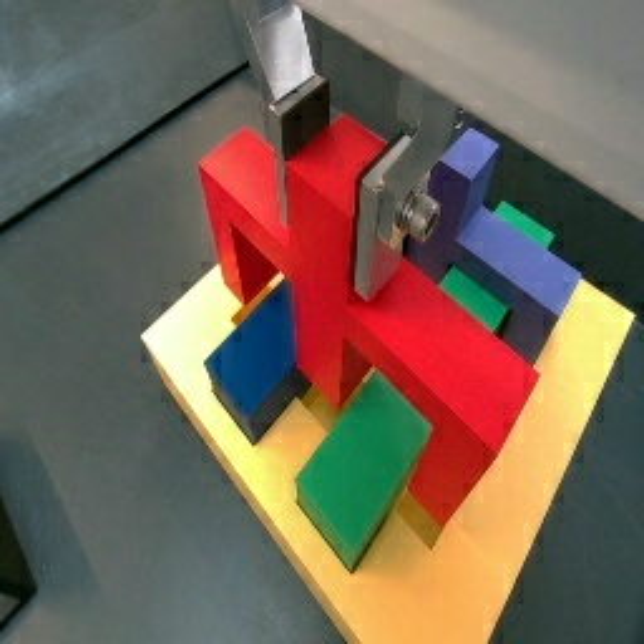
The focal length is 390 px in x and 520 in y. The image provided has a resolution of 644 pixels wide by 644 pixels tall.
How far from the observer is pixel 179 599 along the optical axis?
0.236m

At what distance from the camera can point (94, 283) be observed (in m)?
0.350

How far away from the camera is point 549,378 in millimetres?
235

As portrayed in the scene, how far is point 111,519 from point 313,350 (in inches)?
6.93

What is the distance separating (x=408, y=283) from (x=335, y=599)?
0.392ft

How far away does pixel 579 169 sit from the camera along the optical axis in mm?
64

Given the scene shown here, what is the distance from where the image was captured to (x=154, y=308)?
13.21 inches

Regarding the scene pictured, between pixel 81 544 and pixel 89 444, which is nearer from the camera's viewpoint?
pixel 81 544

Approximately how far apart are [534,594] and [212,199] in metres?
0.250

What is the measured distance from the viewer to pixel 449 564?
0.191 m

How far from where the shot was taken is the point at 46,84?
1.304 ft

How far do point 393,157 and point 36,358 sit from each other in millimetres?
327

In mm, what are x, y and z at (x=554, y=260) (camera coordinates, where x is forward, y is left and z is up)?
(220, -135, 26)

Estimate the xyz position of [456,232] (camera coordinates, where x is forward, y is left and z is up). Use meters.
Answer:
(0.228, -0.082, 0.039)

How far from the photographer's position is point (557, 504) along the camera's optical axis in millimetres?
255

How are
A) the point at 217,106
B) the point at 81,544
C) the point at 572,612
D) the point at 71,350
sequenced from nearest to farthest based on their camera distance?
1. the point at 572,612
2. the point at 81,544
3. the point at 71,350
4. the point at 217,106

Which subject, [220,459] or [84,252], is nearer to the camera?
[220,459]

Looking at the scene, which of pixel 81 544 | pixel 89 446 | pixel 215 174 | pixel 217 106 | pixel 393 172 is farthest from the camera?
pixel 217 106

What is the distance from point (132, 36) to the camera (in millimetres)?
437

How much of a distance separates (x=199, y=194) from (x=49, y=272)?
0.486 feet

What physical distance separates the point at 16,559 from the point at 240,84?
0.426m

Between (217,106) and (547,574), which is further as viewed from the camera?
(217,106)

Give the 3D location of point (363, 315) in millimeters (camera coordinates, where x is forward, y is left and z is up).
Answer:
(144, -18, 2)
